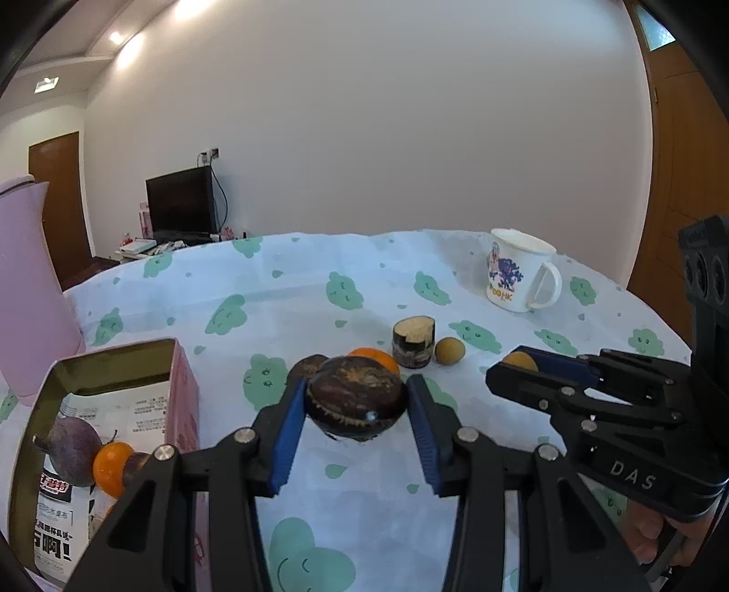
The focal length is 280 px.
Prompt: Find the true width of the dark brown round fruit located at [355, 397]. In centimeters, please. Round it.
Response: 4 centimeters.

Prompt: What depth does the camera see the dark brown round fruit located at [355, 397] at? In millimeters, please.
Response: 104 millimeters.

